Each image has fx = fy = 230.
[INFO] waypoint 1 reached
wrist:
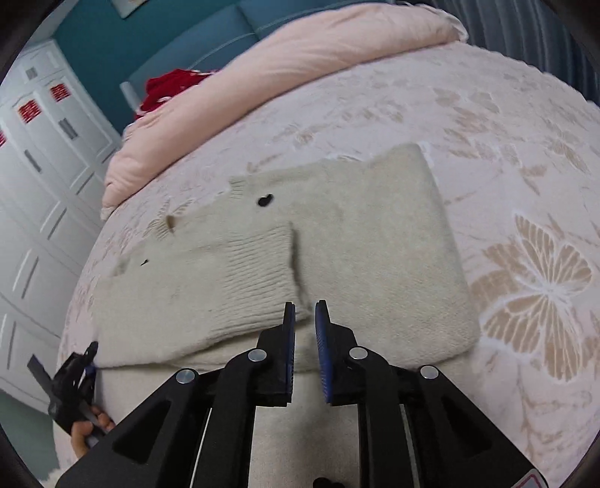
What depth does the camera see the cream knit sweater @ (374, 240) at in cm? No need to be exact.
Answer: 16
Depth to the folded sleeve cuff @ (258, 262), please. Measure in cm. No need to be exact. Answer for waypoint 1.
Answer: 18
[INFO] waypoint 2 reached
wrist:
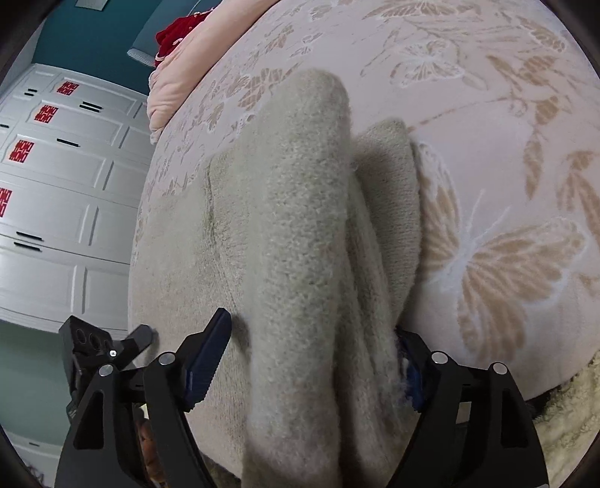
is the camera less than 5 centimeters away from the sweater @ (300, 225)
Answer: No
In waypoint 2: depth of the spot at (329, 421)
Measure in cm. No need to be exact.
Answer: 8
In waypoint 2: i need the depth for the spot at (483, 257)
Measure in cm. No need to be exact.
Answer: 9
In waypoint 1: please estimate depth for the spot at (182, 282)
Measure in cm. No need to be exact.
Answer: 21
